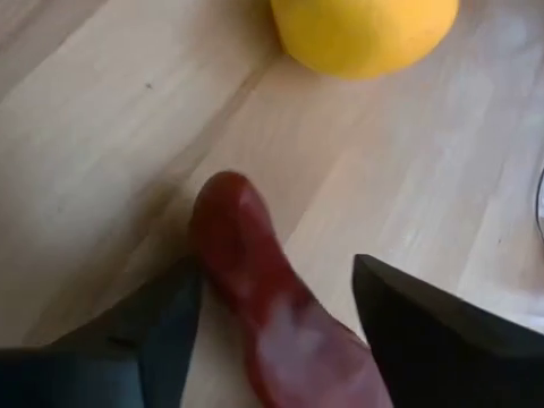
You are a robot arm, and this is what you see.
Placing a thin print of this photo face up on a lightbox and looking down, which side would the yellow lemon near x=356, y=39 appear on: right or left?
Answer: right
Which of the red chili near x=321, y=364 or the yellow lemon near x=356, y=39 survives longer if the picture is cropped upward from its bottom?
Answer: the yellow lemon
